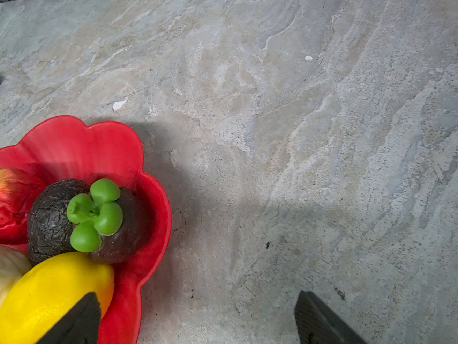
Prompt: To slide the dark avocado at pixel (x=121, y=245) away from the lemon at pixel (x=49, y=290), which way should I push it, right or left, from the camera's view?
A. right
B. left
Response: A

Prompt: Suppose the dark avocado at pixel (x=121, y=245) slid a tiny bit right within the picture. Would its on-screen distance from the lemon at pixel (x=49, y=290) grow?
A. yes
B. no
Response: A

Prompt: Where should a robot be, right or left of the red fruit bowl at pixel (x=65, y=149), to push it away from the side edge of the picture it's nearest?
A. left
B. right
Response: A

